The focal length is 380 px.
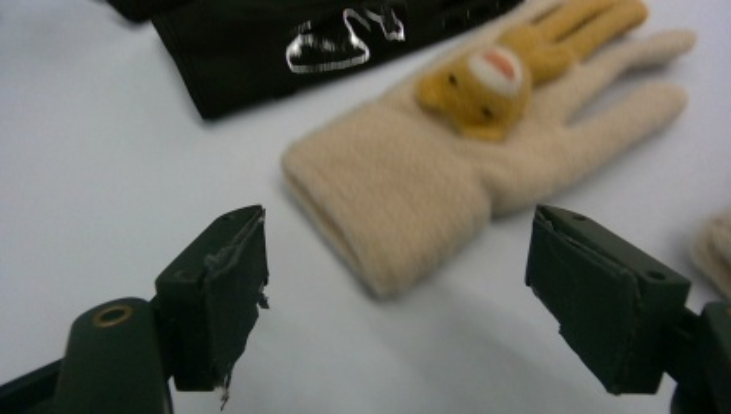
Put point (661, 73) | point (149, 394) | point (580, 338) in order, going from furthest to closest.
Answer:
point (661, 73) > point (580, 338) > point (149, 394)

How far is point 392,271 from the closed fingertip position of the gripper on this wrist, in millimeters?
19

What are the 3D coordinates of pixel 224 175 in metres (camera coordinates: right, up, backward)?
(-0.063, 0.014, -0.168)

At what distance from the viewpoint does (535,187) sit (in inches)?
5.33

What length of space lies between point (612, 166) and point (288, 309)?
143 mm

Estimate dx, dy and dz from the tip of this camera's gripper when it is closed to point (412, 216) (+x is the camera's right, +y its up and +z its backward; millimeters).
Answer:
(8, 3, -16)

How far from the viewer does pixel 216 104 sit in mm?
180

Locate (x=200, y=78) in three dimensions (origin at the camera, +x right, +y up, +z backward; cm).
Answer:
(-8.0, 6.3, -18.2)

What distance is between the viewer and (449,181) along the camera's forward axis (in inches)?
5.23

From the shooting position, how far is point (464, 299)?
0.133 meters

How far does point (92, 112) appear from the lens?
196mm

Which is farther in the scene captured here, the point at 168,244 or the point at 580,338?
the point at 168,244

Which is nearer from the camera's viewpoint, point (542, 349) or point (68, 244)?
point (542, 349)

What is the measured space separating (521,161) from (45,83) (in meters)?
0.254

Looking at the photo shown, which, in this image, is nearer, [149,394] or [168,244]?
[149,394]

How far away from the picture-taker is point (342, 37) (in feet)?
0.633

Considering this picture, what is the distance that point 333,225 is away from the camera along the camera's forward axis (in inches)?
5.47

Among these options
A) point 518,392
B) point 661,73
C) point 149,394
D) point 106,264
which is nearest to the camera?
point 149,394

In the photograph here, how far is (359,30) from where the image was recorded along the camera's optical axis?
195mm

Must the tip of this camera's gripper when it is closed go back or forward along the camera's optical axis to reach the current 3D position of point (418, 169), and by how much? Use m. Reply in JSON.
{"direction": "forward", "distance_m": 0.023}

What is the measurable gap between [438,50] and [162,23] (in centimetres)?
14.9

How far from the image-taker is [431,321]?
0.130 m

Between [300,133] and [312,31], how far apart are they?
5.6cm

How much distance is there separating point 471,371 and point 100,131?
203mm

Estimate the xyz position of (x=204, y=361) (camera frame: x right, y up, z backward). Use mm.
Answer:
(-29, -28, -67)

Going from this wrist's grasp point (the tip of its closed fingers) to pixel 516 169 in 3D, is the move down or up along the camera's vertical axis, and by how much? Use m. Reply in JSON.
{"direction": "up", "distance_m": 0.020}

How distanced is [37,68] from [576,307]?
11.48 inches
